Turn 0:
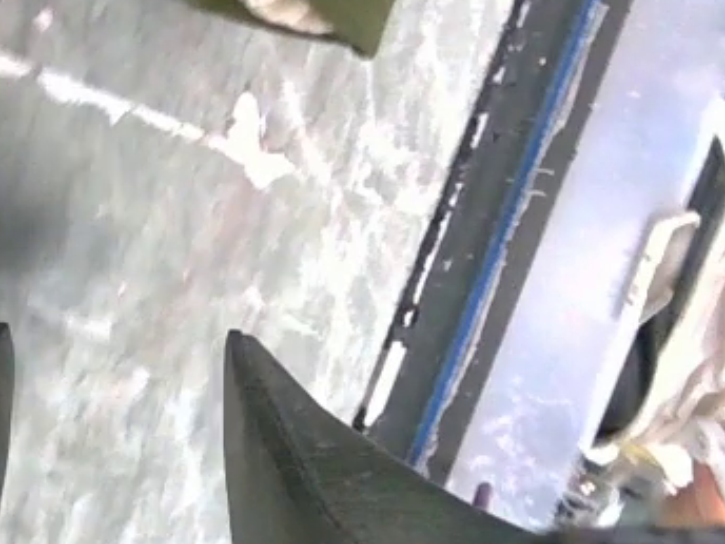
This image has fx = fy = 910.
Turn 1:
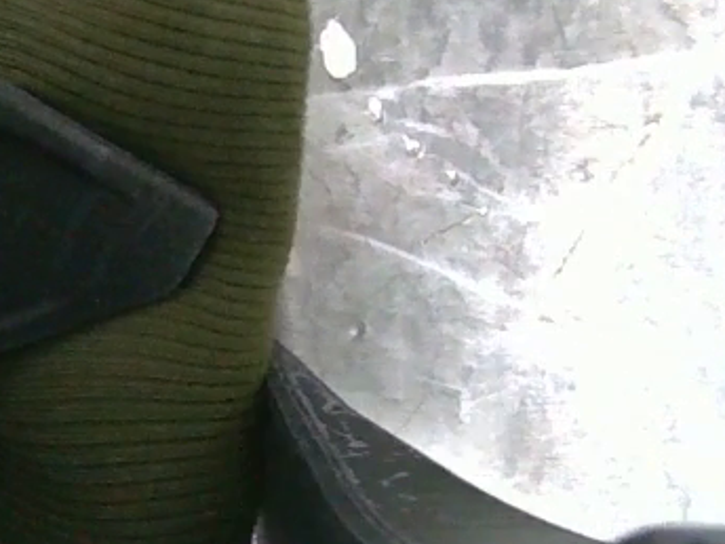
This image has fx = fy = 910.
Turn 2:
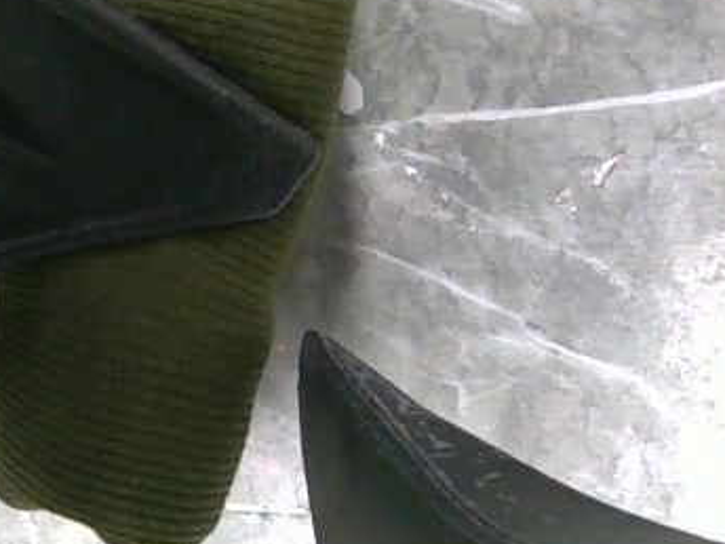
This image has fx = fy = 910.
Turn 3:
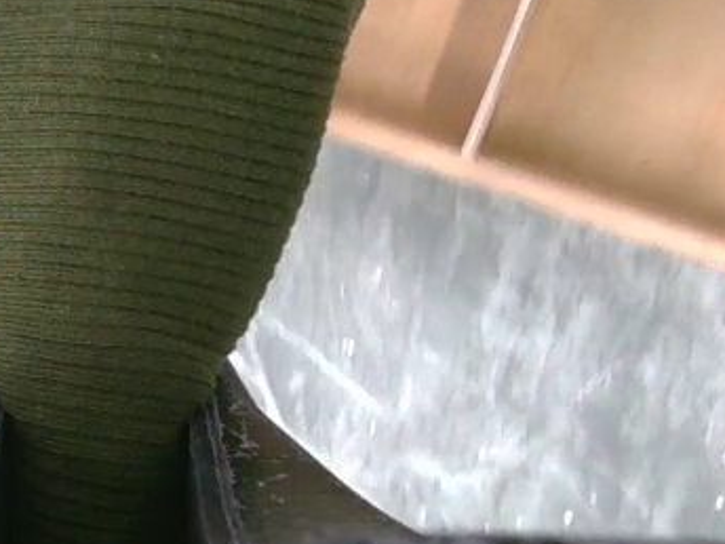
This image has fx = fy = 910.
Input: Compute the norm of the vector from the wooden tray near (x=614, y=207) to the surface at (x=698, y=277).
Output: 5.8 cm.
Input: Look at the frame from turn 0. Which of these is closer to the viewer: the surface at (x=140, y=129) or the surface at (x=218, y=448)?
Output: The surface at (x=140, y=129).
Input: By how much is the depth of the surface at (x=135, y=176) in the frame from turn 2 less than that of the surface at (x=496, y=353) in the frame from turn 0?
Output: 30.4 cm.
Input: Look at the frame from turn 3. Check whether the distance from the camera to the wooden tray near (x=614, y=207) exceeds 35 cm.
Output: No.
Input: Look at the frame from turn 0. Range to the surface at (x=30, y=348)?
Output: 15.6 cm.
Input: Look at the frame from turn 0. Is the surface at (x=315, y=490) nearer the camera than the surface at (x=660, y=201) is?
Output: Yes.
